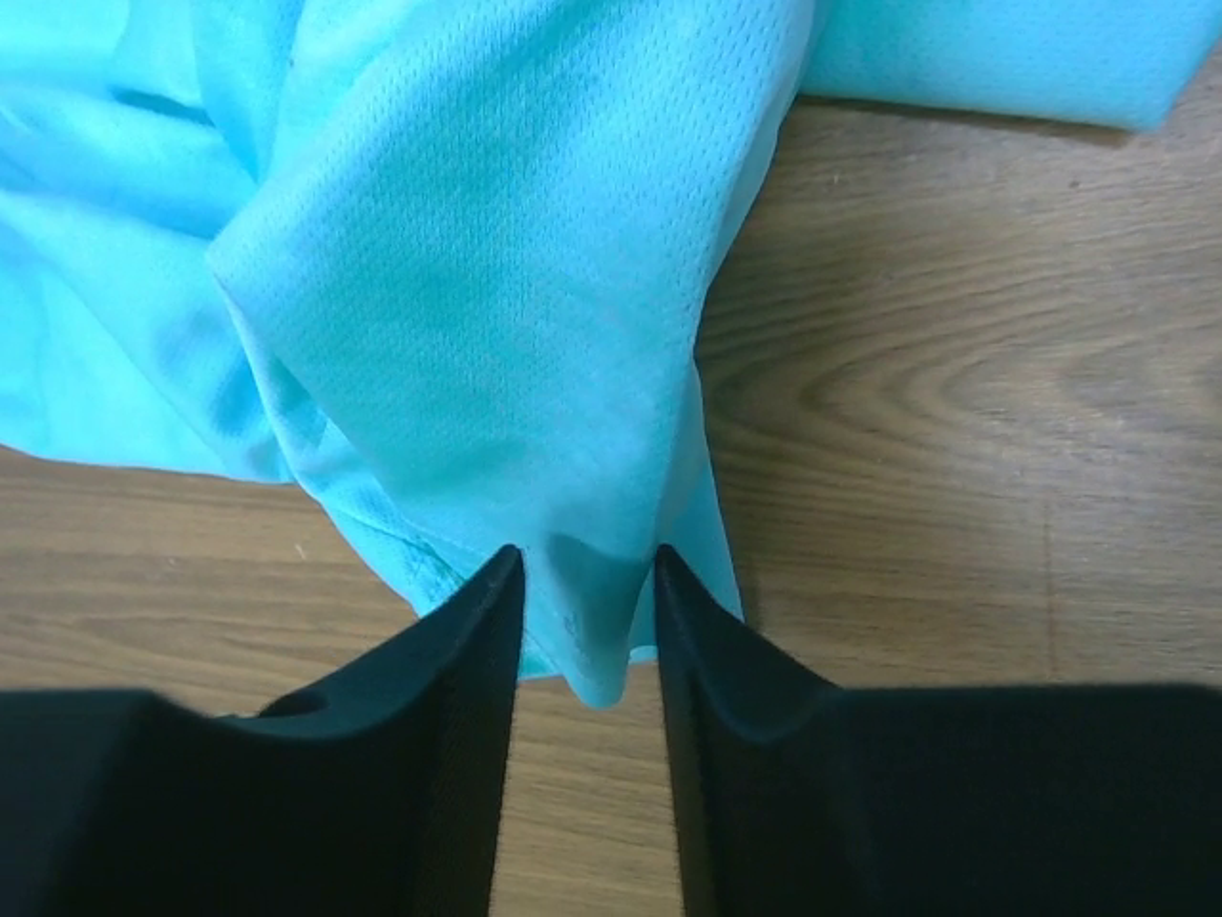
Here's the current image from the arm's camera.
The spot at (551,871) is 0.0 in above the tabletop.
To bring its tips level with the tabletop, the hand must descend 1.2 in.
